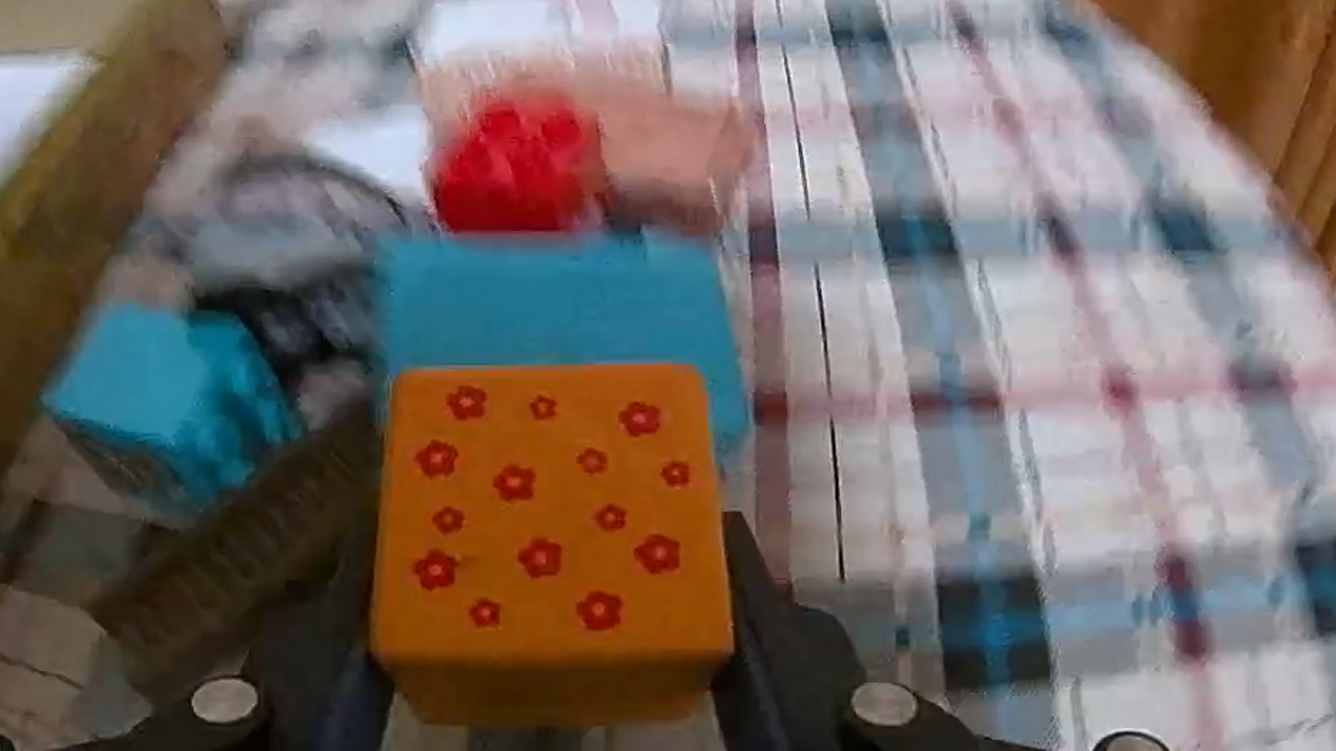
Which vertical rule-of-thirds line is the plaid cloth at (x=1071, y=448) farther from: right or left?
left
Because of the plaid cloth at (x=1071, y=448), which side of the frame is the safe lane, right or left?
left
